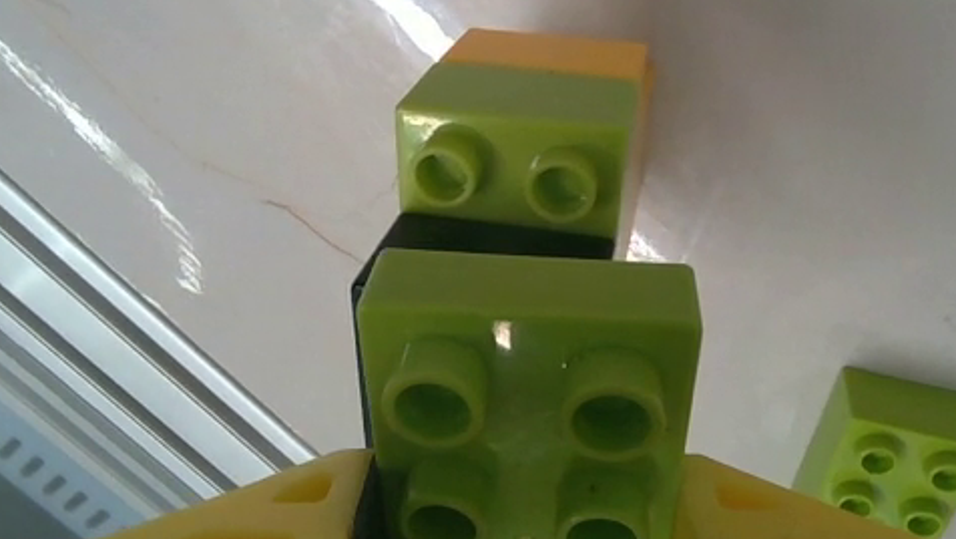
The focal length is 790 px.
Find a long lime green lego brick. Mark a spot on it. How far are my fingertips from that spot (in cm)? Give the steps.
Where the fingertips would meet: pixel (523, 489), depth ≈ 9.4 cm
Long lime green lego brick: pixel (531, 379), depth ≈ 7.5 cm
Ahead = object depth - fingertip depth = 7.5 - 9.4 = -1.9 cm
Right of the fingertips ≈ 0.0 cm
Down from the fingertips ≈ -1.7 cm
Total distance = √(ahead² + right² + down²) = √((-1.9)² + 0.0² + (-1.7)²) = 2.5 cm
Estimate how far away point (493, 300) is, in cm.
7.5
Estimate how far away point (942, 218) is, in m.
0.18
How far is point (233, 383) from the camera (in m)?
0.26
